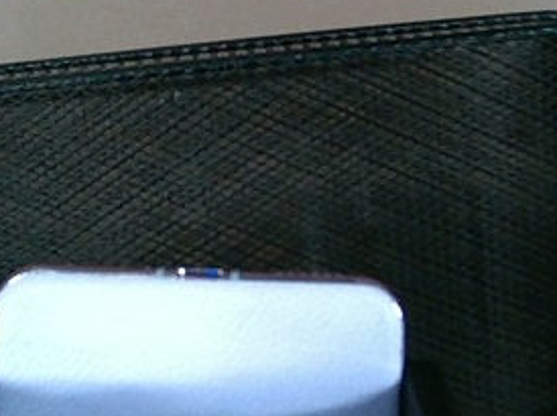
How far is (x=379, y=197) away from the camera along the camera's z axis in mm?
267

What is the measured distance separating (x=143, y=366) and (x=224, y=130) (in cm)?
12.9

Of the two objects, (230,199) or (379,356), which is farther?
(230,199)

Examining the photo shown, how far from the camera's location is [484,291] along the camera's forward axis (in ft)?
0.91

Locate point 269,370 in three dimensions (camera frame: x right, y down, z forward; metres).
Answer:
(-0.002, 0.028, 0.143)

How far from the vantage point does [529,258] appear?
0.27 meters

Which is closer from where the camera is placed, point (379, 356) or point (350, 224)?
point (379, 356)

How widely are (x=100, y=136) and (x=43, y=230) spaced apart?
3.8 cm

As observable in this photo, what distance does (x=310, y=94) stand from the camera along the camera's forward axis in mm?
257

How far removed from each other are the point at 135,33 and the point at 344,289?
0.14 m

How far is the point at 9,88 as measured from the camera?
252 mm

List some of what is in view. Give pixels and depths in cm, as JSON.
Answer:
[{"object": "lavender phone", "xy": [190, 396], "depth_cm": 14.2}]

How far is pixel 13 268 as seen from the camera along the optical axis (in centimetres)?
26.8

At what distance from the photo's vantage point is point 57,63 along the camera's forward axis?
0.25 meters

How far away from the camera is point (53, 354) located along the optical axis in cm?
14.2

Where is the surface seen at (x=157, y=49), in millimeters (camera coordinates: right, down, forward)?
(-39, -52, 251)

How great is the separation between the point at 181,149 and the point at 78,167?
35 mm
